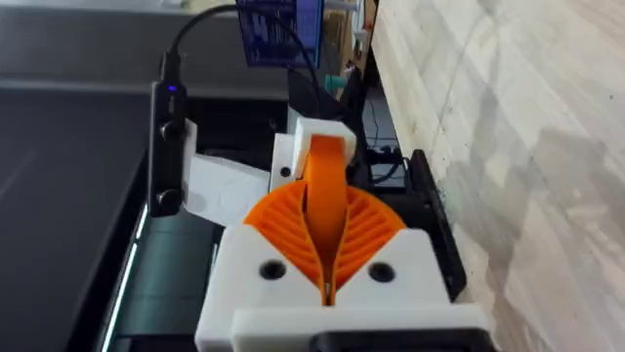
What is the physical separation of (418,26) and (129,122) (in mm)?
3278

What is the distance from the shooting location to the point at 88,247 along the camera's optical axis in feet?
8.401

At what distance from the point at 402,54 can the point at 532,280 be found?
17.47 inches

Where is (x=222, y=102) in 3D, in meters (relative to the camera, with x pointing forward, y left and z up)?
(3.853, 1.018, 0.742)

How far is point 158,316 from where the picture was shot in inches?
115.60

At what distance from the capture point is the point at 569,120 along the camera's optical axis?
0.234 metres

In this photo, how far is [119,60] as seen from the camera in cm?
312.9

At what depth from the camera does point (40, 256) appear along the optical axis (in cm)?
249.0

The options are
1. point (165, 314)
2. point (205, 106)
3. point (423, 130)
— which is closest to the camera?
point (423, 130)

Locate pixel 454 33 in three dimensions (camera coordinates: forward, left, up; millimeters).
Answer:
(414, -160, 159)

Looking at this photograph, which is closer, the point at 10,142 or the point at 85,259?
the point at 85,259

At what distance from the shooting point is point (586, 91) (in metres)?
0.222

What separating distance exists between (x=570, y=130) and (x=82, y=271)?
2.947m

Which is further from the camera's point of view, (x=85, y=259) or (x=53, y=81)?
(x=53, y=81)

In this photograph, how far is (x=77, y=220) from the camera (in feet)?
8.759

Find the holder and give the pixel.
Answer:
[322,129]

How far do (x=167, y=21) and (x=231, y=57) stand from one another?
0.628 metres

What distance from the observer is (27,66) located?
3077mm
